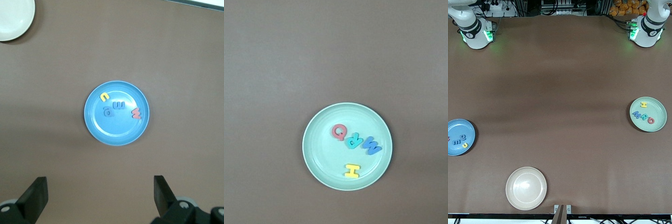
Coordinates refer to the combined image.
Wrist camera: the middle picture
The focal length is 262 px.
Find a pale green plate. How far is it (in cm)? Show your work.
Location: (324, 156)
Edges: (302, 146), (392, 146)
Apparent span = 392 − 302 = 90 px
Actual span ≈ 20.1 cm
Distance from the camera = focal length × actual span / apparent span = 262 × 20.1 / 90 = 58.5 cm
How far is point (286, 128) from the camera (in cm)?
59.5
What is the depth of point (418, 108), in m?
0.597
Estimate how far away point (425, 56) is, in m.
0.578
